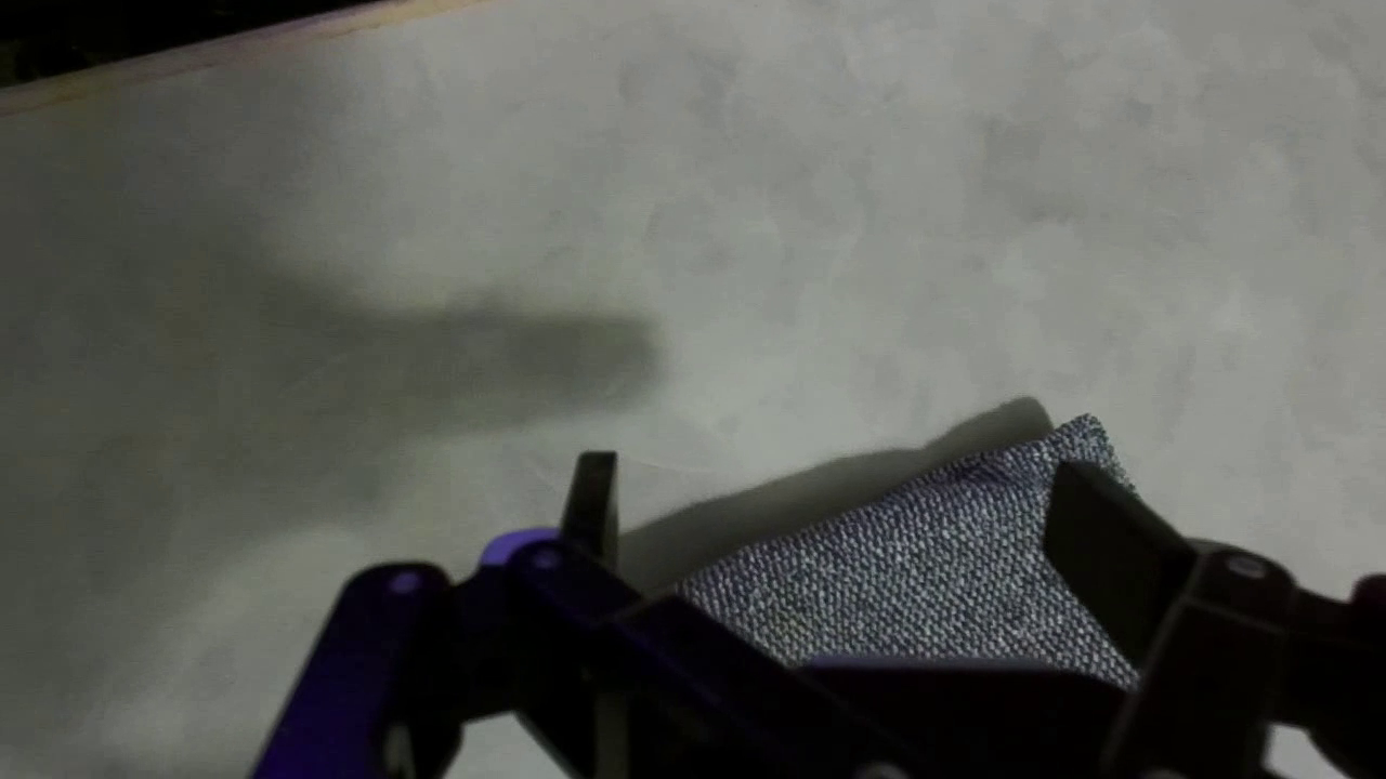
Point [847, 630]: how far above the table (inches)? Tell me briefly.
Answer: Relative to the table, the height of point [847, 630] is 1.8 inches.
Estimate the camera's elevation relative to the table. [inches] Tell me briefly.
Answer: The lens's height over the table is 11.4 inches.
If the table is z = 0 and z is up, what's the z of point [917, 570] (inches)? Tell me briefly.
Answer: Measured up from the table, point [917, 570] is at 1.8 inches.
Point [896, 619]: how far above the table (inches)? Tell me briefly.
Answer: Measured up from the table, point [896, 619] is at 1.8 inches.
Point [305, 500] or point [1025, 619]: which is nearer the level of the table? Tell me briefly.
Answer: The one that's lower is point [305, 500].
